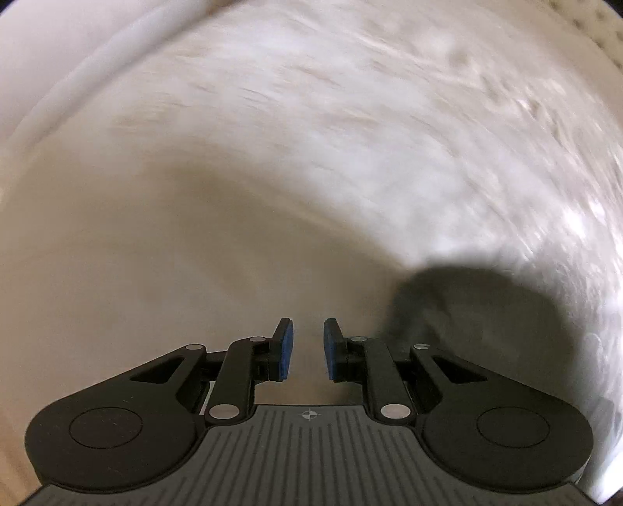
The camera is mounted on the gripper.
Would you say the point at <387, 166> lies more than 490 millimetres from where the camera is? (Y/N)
N
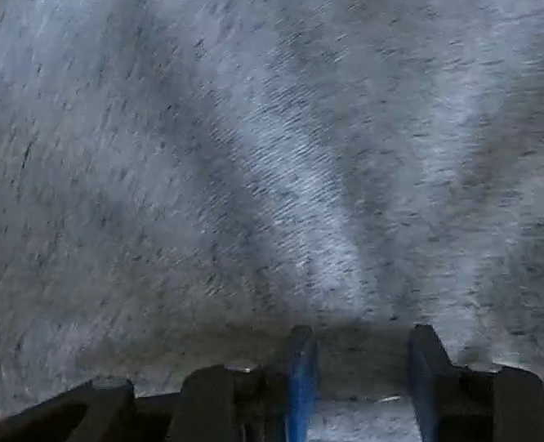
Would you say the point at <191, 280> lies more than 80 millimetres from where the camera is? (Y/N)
Y
